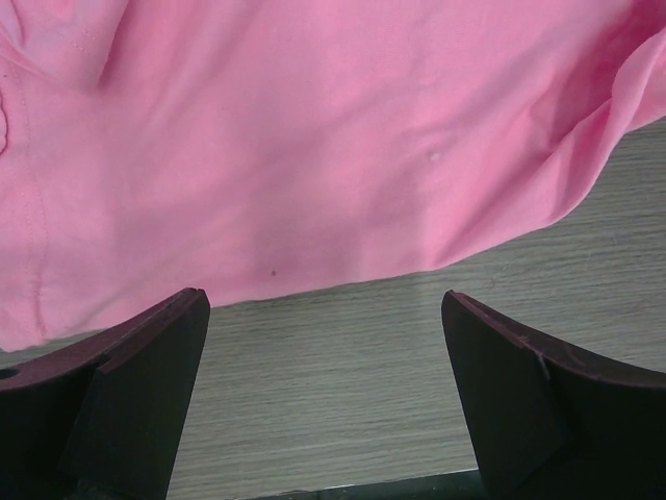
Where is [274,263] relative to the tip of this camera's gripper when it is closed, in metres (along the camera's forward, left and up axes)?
(0.059, 0.027, 0.013)

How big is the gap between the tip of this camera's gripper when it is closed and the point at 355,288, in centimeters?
7.2

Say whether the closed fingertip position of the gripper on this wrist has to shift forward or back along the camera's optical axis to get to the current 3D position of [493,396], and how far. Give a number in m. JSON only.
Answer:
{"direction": "back", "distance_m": 0.045}

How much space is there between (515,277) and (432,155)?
3.31 inches

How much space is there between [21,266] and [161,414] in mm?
145

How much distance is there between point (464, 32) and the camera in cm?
19.9

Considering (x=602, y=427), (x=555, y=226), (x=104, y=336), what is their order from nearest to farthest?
(x=602, y=427), (x=104, y=336), (x=555, y=226)

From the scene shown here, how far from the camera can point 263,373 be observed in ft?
0.728

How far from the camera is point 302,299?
0.218m

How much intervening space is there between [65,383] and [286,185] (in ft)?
0.480

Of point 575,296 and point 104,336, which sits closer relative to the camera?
point 104,336

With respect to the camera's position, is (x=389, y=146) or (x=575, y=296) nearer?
(x=389, y=146)

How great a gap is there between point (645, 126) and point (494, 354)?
0.648 feet

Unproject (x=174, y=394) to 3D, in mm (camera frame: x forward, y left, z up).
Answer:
(118, 46, -41)

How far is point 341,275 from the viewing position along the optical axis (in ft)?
0.698

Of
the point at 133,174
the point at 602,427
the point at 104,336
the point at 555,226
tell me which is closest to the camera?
the point at 602,427

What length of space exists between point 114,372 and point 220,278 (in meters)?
0.124

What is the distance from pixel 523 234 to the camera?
0.223m

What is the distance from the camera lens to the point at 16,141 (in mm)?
189

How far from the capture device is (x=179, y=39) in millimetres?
189

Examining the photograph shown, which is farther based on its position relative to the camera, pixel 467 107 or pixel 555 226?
pixel 555 226

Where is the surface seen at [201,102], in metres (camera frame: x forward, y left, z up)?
(0.194, 0.063, 0.071)

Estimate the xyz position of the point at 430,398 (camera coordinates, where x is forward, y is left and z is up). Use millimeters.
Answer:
(234, -55, -84)

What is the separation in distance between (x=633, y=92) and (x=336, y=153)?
0.129 meters

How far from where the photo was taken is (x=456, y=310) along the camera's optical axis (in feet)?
0.443

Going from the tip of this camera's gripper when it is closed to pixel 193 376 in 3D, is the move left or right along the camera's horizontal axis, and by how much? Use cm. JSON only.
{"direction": "left", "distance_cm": 4.3}

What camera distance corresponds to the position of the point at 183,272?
0.674ft
